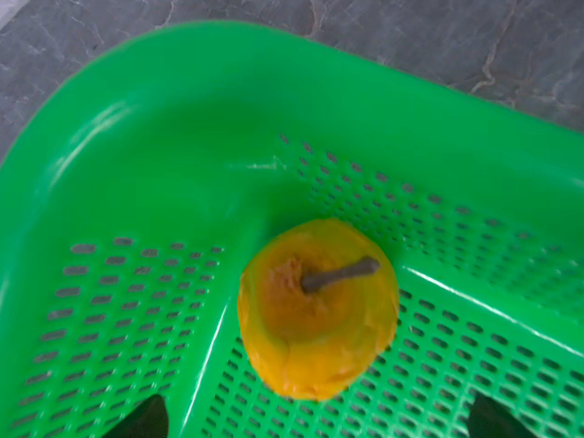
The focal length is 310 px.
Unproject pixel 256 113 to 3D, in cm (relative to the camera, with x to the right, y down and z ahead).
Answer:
(-0.8, -2.4, 7.8)

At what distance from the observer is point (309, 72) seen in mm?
66

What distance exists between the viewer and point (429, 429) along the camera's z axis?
134 millimetres

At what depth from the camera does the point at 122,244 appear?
4.49 inches

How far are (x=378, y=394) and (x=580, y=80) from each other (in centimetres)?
16.4

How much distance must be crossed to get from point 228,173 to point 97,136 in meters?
0.038

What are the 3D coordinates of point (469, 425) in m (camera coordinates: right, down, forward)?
(0.056, 0.061, 0.089)

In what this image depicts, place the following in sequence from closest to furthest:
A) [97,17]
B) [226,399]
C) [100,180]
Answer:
[100,180]
[226,399]
[97,17]

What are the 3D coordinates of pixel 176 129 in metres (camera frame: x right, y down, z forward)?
(-0.030, -0.022, 0.086)

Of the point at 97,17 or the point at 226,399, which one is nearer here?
the point at 226,399

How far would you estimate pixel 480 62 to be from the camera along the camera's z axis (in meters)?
0.141

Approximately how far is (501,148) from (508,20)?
12.8 cm

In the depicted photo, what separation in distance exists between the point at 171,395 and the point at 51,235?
0.107 metres

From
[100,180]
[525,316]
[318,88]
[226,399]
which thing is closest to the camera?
[318,88]

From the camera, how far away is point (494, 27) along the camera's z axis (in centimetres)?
14.0

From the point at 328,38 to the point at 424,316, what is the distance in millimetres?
141

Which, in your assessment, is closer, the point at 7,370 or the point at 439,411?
the point at 7,370

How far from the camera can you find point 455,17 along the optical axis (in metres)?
0.146

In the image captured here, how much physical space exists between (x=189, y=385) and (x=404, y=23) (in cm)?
20.6

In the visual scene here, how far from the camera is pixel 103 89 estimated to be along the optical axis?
0.082 m

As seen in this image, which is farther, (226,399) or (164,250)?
(226,399)

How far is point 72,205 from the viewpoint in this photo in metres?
0.090

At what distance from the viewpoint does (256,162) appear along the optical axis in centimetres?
10.4
